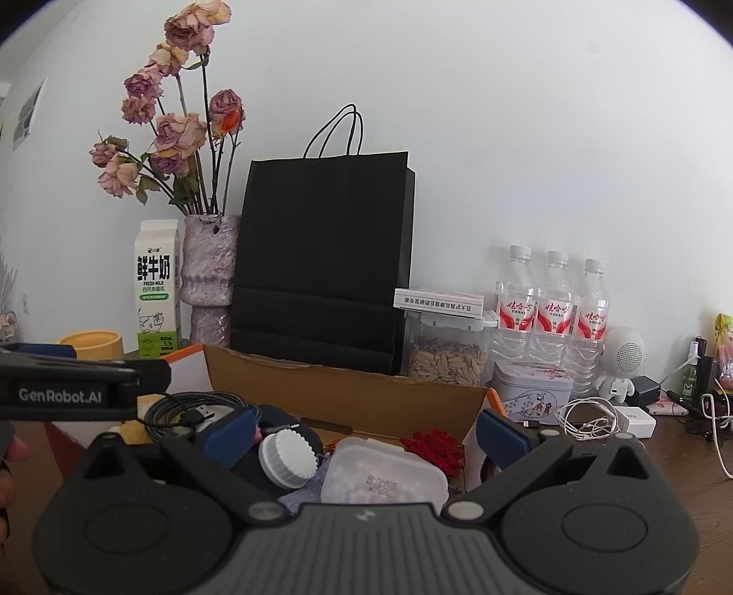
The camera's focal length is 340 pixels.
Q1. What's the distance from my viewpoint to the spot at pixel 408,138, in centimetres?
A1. 49.0 centimetres.

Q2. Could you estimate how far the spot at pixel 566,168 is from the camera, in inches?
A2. 17.2 inches.

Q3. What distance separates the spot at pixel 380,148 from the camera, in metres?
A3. 0.504 metres.

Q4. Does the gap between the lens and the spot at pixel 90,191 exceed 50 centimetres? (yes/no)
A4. Yes.

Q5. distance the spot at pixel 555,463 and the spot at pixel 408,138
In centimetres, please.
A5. 54.4 centimetres.

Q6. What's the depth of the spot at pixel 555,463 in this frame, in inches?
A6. 2.8 inches.

